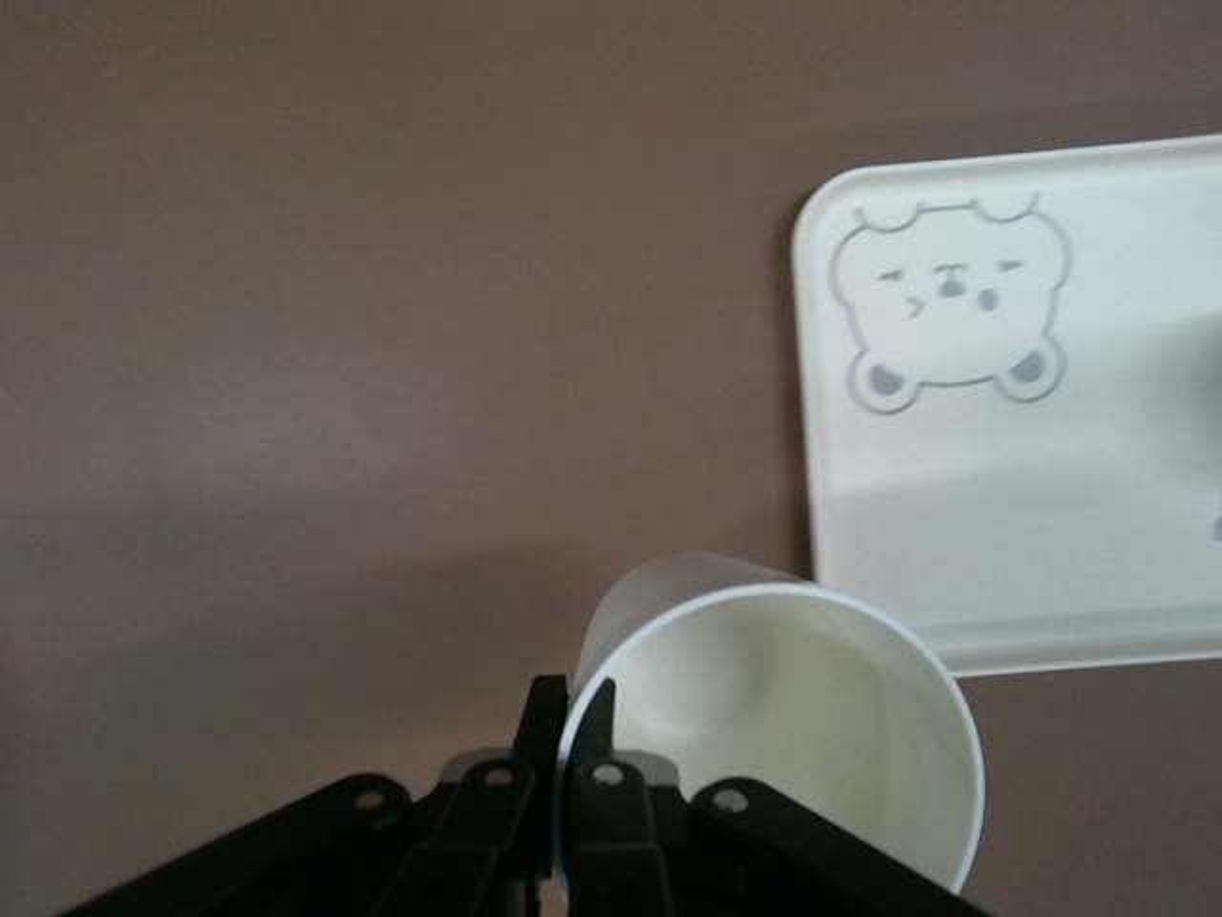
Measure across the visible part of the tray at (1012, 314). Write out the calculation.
True span: about 22.3 cm
Edges: (1004, 158), (1039, 669)
Span in pixels = sqrt((1039 - 1004)^2 + (669 - 158)^2) = 512 px
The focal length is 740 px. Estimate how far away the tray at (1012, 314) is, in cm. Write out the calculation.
Depth = focal length * true span / span in pixels = 740 * 22.3 / 512 = 32.2 cm
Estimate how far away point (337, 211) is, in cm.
32.9
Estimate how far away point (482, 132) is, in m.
0.325
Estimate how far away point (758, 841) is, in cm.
10.1
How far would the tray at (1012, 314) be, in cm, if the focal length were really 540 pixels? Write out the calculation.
Depth = focal length * true span / span in pixels = 540 * 22.3 / 512 = 23.5 cm
